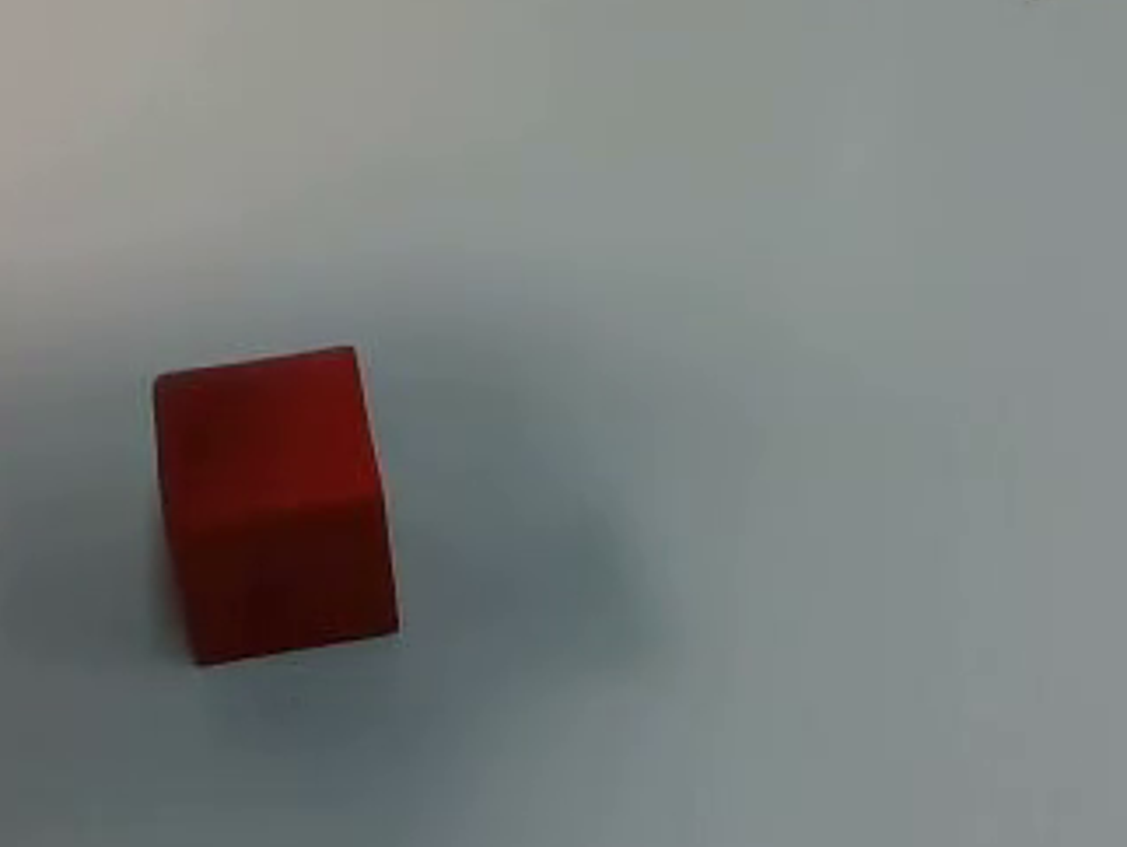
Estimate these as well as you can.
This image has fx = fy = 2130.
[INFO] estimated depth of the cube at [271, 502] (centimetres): 46.2
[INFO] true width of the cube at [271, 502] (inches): 1.9
